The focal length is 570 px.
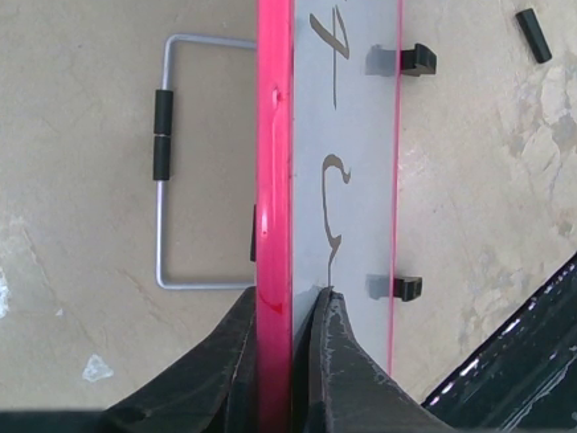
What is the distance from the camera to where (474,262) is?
41.5 cm

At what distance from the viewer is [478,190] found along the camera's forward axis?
16.11 inches

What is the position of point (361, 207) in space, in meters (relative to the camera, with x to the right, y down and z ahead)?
(0.027, -0.003, 0.209)

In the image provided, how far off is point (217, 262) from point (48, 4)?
0.177m

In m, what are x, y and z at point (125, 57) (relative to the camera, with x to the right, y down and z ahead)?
(-0.095, -0.092, 0.335)

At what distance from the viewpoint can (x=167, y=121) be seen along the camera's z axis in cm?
34.1

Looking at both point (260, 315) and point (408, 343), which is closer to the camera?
point (260, 315)

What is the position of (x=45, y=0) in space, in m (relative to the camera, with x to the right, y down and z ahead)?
(-0.135, -0.120, 0.320)

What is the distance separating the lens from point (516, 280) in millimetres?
428

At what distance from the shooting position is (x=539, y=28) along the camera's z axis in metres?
0.399

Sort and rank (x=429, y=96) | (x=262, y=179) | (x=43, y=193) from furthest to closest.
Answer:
1. (x=429, y=96)
2. (x=43, y=193)
3. (x=262, y=179)

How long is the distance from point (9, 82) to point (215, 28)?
0.119 meters

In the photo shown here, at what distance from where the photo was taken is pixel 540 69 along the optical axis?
16.23 inches

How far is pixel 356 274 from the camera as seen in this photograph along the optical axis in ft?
0.666

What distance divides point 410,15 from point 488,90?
0.263ft

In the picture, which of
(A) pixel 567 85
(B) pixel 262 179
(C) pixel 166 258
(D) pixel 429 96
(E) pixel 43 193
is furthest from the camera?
(A) pixel 567 85

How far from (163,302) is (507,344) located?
25.9cm

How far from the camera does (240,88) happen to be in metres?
0.354

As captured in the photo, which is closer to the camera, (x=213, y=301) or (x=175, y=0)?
(x=175, y=0)

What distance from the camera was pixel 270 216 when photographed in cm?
10.5

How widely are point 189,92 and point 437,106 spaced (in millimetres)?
170

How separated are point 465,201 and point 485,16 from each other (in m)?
0.133

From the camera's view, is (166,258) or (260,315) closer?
(260,315)
